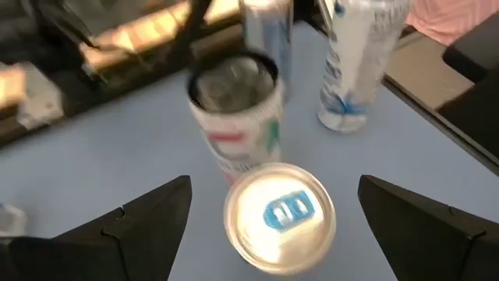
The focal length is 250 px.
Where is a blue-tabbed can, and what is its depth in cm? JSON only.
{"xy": [267, 14], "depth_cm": 23.3}
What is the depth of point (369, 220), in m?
0.10
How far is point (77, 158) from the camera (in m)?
0.33
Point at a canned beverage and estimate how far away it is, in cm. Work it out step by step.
Position in the image: (236, 87)
Opposite edges: (202, 129), (282, 91)
Size in pixels = sqrt((282 - 202)**2 + (129 - 91)**2) = 89 px
Physical size ~ 5.2 cm
Depth = focal length * physical size / size in pixels = 250 * 5.2 / 89 = 14.6 cm
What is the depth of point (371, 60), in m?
0.21
